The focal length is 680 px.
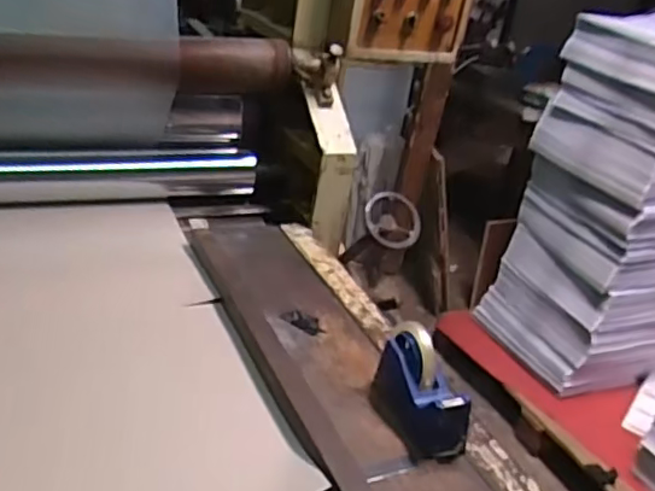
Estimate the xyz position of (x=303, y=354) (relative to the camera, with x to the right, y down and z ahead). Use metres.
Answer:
(-0.038, 0.168, 1.048)

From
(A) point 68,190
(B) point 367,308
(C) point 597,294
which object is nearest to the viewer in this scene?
(B) point 367,308

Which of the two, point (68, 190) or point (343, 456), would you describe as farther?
point (68, 190)

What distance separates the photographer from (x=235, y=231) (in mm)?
1424

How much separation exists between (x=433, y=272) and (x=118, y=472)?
6.785 feet

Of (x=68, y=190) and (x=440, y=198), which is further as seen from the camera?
(x=440, y=198)

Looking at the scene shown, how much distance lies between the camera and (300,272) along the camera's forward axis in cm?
125.9

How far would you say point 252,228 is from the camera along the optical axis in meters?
1.429

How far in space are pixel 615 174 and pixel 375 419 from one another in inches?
55.19

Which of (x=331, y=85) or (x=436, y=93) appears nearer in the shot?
(x=331, y=85)

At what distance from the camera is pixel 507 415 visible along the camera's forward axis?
222.8 cm

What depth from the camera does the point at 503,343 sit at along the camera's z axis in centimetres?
252.4

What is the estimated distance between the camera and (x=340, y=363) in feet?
3.416

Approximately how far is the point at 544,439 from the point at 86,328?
1.567 meters

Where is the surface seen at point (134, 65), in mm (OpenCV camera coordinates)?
(-368, -343, 1272)

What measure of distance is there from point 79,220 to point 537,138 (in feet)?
5.023

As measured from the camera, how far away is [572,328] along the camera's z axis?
2234 millimetres

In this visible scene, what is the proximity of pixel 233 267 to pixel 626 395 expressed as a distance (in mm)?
1687

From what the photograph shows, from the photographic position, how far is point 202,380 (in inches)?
37.40

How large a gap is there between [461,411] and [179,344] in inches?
16.69

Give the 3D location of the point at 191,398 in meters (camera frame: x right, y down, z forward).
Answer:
(-0.188, 0.211, 0.920)

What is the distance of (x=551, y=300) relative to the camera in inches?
91.11

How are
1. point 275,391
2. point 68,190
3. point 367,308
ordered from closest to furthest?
point 275,391 → point 367,308 → point 68,190
